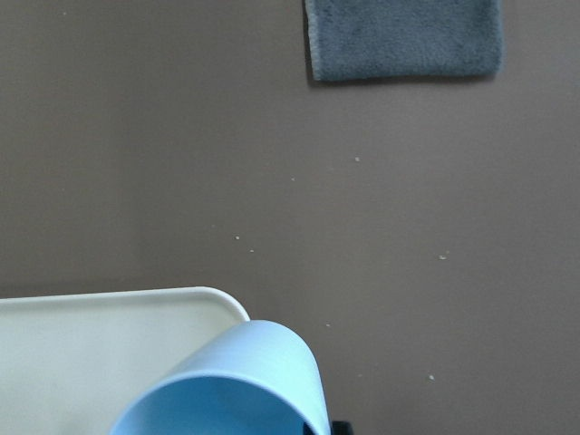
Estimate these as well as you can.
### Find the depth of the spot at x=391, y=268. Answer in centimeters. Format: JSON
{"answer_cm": 27.5}

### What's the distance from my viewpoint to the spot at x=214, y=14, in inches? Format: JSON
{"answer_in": 11.5}

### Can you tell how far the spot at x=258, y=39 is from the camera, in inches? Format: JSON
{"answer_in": 11.4}

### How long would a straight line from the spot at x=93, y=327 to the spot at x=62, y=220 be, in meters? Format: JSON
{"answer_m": 0.078}

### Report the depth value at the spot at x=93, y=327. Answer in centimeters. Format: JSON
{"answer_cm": 28.7}

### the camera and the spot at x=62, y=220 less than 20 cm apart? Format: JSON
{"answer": false}

